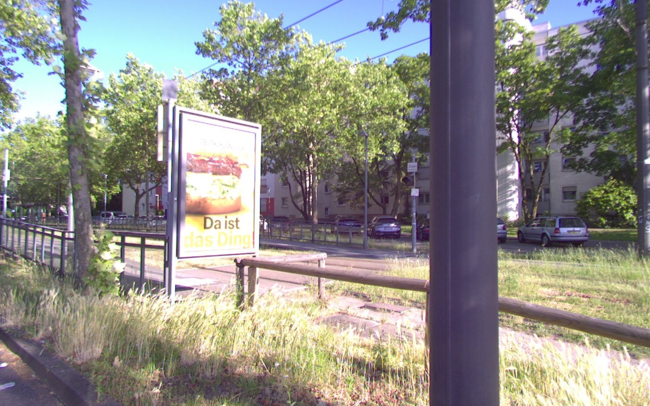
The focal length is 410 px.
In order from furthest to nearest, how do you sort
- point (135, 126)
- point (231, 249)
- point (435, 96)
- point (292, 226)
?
point (135, 126), point (292, 226), point (231, 249), point (435, 96)

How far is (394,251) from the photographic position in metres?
15.5

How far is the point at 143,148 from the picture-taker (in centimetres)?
3477

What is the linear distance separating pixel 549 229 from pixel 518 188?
765 inches

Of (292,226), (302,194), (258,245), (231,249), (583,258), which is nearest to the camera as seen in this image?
(231,249)

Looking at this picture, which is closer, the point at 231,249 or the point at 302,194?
the point at 231,249

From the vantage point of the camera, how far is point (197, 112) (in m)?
5.50

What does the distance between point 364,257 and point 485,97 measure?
1218 centimetres

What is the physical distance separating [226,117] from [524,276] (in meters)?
7.20

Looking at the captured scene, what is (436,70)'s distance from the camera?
212cm

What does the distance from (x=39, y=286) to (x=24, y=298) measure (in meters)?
1.15

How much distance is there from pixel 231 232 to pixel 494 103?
4566 millimetres

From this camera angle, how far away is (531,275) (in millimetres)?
9204

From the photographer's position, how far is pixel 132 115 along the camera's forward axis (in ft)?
90.8

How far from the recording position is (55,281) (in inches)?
298

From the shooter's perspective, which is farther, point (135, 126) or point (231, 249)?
point (135, 126)

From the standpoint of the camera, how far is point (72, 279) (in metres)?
7.84

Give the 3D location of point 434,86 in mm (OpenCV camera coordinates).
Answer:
(553, -574, 2095)

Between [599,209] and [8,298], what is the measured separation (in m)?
37.9

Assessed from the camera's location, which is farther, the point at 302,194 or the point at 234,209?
the point at 302,194

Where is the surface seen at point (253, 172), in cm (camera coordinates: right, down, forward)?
(-109, -44, 619)

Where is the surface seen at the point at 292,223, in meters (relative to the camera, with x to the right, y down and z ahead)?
(-1.54, 0.91, 19.15)

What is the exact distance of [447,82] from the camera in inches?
79.4
